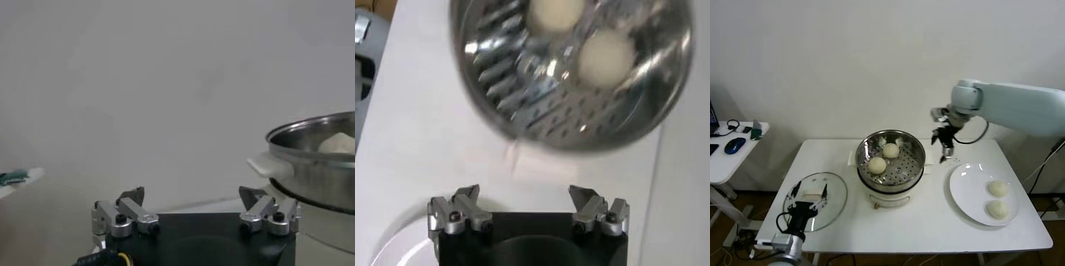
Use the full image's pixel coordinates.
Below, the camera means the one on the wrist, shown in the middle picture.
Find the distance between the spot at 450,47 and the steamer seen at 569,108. 0.279 m.
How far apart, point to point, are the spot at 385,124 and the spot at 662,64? 0.468 m.
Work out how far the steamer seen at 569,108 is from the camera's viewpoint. 0.347 m.
